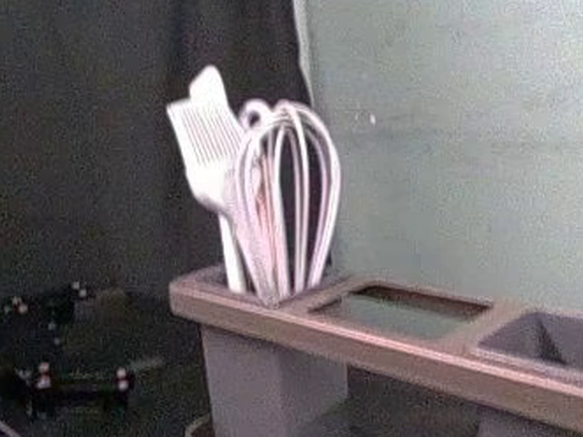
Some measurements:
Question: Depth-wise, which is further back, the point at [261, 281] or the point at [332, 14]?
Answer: The point at [332, 14]

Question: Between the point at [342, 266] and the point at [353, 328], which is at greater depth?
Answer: The point at [342, 266]

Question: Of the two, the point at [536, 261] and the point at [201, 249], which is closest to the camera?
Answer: The point at [536, 261]

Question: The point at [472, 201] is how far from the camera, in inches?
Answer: 33.6in

